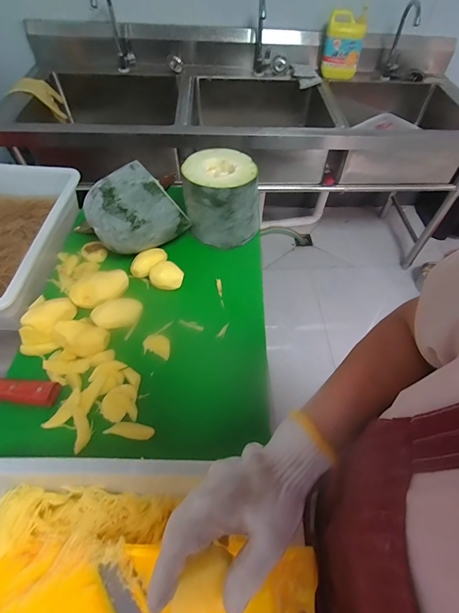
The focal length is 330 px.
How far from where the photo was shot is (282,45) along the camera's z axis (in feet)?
4.340

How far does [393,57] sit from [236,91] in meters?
0.771

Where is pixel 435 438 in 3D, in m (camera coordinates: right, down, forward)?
(0.122, 0.077, 0.191)

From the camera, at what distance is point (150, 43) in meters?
1.346

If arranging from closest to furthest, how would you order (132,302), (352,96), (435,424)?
1. (435,424)
2. (132,302)
3. (352,96)

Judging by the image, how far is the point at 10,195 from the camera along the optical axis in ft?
2.419

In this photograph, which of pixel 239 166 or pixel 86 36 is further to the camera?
pixel 86 36

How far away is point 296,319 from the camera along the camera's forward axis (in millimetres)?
1882

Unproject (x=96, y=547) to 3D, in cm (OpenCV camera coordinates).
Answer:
(-13.7, 25.1, 38.5)

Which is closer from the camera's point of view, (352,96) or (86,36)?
(86,36)

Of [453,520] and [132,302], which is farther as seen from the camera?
[132,302]

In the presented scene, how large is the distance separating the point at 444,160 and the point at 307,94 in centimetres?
65.6

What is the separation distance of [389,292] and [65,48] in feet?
6.431

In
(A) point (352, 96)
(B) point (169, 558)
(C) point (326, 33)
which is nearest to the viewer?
(B) point (169, 558)

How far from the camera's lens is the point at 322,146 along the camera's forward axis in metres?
1.096

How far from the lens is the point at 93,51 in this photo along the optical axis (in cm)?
134.7

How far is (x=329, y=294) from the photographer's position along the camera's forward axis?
1.862 meters

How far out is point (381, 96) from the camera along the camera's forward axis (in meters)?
1.556

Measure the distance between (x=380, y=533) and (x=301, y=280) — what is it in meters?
1.699

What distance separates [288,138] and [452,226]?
1.508 meters

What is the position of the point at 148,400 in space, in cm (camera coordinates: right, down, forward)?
(-12.1, 14.1, 53.5)

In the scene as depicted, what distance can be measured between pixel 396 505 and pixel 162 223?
537 mm

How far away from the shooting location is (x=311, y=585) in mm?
303
